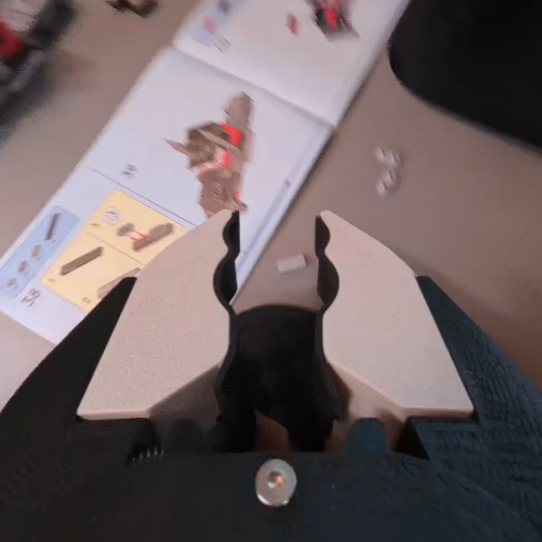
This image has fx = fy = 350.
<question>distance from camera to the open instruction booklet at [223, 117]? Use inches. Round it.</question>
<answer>The open instruction booklet at [223, 117] sits about 9 in away.</answer>
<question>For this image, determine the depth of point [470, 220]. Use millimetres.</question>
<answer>Approximately 213 mm.</answer>
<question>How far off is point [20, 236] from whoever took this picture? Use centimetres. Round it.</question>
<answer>That's 21 cm.</answer>
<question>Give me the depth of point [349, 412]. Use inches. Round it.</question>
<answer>3 in, roughly.</answer>
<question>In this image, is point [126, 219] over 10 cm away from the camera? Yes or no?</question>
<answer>yes</answer>
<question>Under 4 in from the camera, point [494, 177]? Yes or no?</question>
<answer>no</answer>
